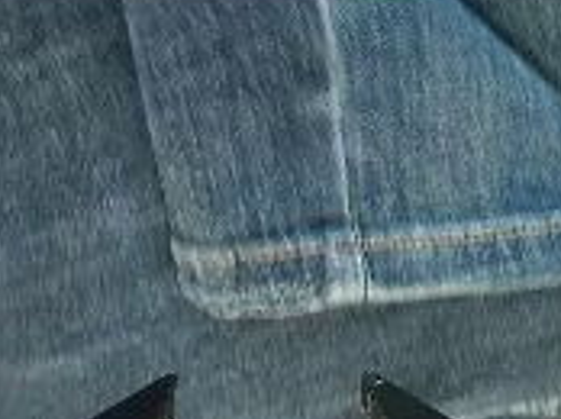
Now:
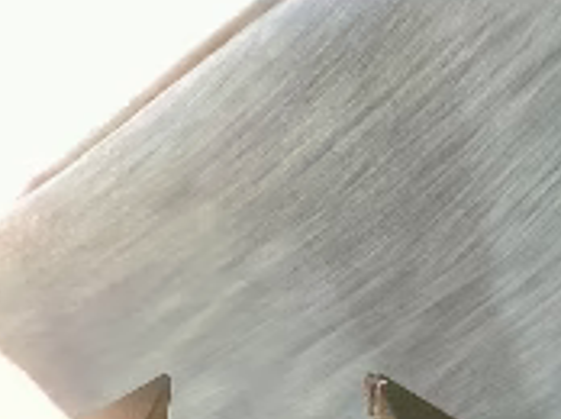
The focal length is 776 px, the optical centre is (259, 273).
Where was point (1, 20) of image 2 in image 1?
out of view
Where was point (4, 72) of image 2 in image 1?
out of view
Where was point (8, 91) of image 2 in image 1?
out of view
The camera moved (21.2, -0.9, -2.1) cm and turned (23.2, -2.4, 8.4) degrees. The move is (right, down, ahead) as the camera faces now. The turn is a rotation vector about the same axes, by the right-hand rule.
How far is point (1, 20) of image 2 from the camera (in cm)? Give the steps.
Same point in image 1: out of view, so can't triangulate
Estimated depth ≈ 25.1 cm
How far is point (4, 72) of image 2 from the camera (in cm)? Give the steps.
Same point in image 1: out of view, so can't triangulate
Estimated depth ≈ 25.3 cm
